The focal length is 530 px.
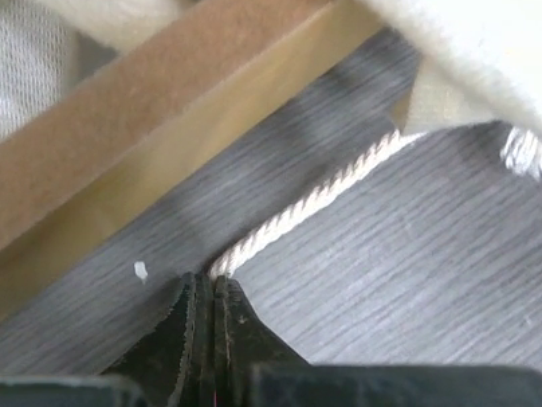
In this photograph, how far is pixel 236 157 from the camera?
0.16m

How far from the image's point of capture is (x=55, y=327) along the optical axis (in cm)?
14.0

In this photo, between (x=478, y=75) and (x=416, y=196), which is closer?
(x=478, y=75)

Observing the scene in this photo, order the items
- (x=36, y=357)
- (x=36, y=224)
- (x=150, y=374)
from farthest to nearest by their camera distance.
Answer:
(x=36, y=357) → (x=150, y=374) → (x=36, y=224)

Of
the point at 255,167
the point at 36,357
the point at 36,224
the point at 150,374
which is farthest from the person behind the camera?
the point at 255,167

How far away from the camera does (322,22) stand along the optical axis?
6.6 cm

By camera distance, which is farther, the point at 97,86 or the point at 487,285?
the point at 487,285

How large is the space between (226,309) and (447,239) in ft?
0.29

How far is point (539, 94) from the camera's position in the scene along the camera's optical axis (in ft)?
0.21

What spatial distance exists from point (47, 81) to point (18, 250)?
35 millimetres

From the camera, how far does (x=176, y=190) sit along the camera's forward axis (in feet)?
0.51

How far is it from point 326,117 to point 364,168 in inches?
0.78

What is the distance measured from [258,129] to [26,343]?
91 mm

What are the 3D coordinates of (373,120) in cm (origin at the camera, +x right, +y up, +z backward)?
(3.2, 2.6, -17.2)

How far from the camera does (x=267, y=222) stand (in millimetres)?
159

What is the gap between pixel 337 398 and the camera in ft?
0.11

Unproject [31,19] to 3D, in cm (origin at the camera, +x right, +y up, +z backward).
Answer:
(-3.6, 2.7, -7.7)

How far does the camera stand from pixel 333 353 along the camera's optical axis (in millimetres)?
158

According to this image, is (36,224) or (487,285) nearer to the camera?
(36,224)

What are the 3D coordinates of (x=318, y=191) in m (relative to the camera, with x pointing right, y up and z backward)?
(0.014, 0.004, -0.164)

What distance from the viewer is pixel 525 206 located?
0.18m

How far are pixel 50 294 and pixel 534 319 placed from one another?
0.493 ft

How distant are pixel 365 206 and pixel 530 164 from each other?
0.199 ft
